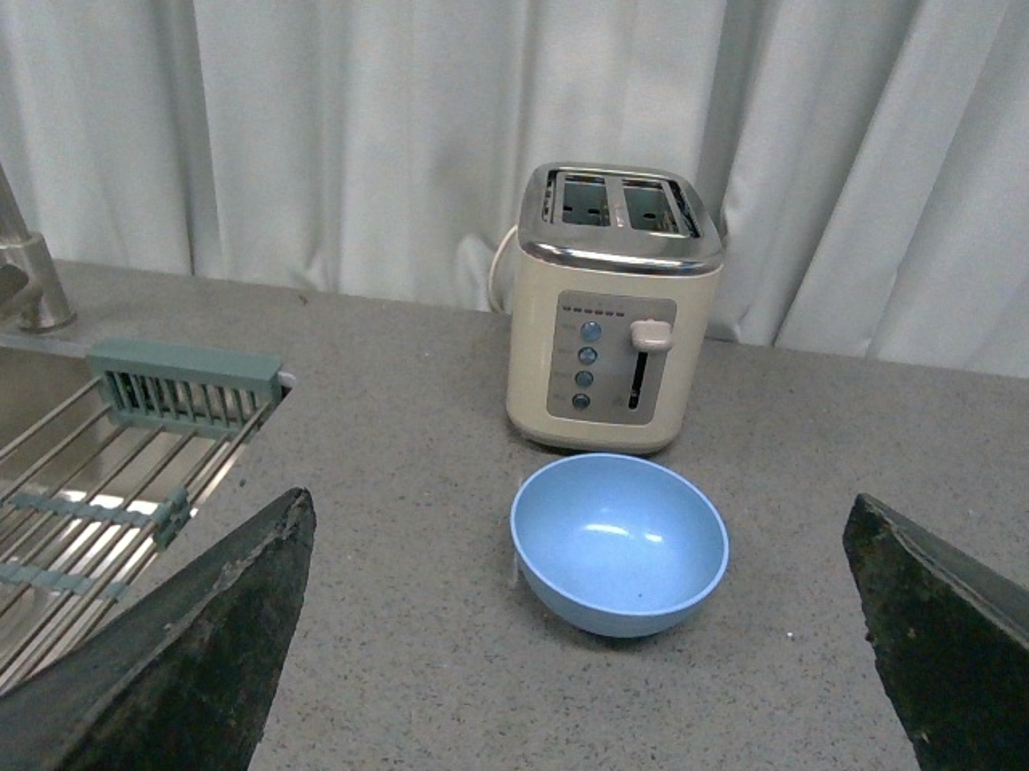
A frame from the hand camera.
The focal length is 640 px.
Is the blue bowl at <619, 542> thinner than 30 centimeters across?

Yes

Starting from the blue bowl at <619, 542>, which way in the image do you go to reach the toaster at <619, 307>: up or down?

Up

